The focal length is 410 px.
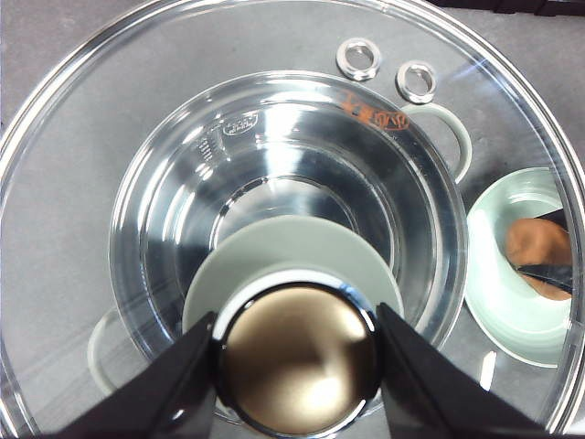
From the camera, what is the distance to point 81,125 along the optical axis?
0.414 m

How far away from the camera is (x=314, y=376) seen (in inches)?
3.65

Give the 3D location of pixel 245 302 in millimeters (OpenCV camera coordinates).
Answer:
(-14, 19, 95)

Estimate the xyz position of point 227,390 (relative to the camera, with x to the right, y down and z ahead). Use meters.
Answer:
(-0.017, 0.038, 0.094)

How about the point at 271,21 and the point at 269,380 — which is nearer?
the point at 269,380

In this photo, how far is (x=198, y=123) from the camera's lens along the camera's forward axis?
0.288 m

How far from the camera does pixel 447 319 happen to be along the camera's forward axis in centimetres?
29.0

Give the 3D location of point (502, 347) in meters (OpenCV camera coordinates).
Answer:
(0.194, 0.127, 0.409)

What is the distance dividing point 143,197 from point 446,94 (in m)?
0.341

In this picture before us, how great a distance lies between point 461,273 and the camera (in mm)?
292

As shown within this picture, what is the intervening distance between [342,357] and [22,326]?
401 mm

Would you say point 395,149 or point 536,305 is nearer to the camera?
point 395,149

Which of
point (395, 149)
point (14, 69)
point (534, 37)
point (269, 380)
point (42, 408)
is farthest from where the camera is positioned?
point (534, 37)

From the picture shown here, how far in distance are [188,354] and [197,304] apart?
40 mm

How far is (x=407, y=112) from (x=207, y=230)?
19.2 cm

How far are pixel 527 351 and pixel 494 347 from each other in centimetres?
3.4

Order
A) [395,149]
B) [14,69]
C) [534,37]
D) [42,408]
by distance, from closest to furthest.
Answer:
[395,149], [42,408], [14,69], [534,37]

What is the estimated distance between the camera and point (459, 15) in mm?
475

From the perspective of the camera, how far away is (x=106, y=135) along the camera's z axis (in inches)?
16.33

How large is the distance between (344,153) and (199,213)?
0.135 metres

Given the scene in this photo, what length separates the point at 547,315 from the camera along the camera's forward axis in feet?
1.417

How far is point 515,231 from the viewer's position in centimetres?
42.7

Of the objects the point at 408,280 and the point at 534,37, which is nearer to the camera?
the point at 408,280
